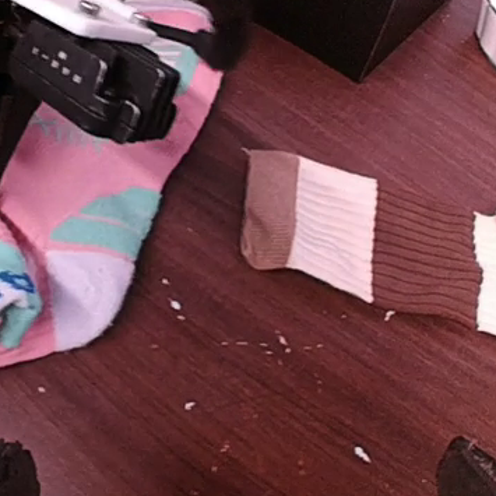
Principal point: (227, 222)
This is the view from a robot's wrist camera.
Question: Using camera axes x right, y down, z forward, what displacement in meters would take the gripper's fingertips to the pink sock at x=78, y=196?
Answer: (-0.072, -0.067, 0.125)

